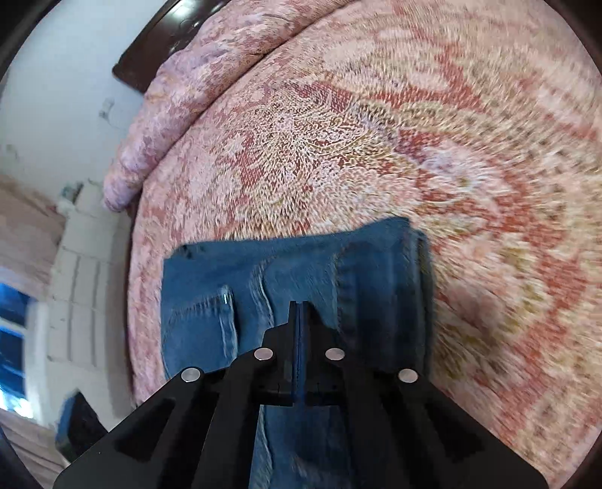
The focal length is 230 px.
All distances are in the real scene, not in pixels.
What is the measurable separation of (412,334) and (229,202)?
231mm

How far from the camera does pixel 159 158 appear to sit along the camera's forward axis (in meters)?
0.581

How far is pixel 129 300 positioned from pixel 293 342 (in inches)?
19.37

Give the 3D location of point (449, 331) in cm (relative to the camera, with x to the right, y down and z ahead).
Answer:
(8.1, 4.3, 10.2)

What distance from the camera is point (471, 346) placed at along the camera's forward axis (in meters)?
0.092

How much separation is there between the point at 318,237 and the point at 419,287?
0.259ft

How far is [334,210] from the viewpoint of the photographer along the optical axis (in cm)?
17.0

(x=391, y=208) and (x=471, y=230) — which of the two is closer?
(x=471, y=230)

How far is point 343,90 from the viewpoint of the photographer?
20.8 centimetres

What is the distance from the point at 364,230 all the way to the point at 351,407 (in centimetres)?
10.9

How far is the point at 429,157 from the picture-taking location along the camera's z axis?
136mm

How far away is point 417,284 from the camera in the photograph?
4.42 inches

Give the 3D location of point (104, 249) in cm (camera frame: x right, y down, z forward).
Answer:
(-139.8, -1.4, 122.9)

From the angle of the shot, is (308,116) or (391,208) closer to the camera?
(391,208)

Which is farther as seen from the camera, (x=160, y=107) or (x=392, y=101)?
(x=160, y=107)

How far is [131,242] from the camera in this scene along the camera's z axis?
545 mm

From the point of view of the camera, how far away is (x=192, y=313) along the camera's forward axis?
0.639ft
